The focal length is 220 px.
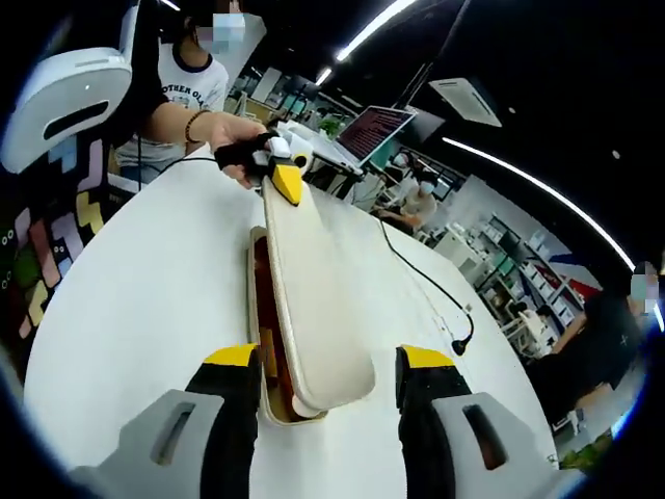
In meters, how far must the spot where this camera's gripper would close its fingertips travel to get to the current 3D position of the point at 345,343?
0.01

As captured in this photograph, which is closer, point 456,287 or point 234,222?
point 234,222

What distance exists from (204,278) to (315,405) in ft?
0.56

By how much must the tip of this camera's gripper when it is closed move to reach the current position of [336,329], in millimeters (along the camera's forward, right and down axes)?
(14, -7, -1)

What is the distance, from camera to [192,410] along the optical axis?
4.8cm

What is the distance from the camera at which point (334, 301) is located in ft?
0.51

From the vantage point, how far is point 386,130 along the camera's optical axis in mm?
578

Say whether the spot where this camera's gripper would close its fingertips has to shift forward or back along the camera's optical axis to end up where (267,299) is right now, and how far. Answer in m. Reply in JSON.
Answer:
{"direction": "forward", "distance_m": 0.084}

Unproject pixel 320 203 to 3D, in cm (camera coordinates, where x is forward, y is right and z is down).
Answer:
(57.6, -2.4, -12.2)

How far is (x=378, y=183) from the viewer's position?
6.769ft

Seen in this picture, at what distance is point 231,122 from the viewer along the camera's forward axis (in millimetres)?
260

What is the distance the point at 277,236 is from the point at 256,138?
0.18m

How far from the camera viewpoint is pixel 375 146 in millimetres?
575

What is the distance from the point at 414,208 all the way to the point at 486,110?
190.7 centimetres

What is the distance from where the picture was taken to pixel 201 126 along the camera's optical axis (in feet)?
0.86

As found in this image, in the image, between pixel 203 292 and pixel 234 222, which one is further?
pixel 234 222

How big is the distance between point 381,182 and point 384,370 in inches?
80.54

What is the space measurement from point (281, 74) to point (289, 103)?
141.7 cm

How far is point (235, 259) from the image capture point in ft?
0.83

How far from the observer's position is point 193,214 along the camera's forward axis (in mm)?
266

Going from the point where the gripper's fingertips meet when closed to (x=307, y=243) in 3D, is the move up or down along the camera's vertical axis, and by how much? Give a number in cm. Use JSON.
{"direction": "up", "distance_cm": 6.0}

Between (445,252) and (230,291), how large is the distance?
3380 mm

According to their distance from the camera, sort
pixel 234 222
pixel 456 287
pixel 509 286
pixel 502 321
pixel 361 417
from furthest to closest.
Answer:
pixel 509 286 → pixel 502 321 → pixel 456 287 → pixel 234 222 → pixel 361 417

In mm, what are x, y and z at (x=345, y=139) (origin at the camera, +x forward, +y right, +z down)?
(761, 60, -416)

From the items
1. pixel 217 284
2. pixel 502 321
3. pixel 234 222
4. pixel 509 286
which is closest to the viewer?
pixel 217 284

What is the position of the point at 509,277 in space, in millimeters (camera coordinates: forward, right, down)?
(3337, 3666, 567)

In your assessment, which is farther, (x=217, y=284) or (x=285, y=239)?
(x=217, y=284)
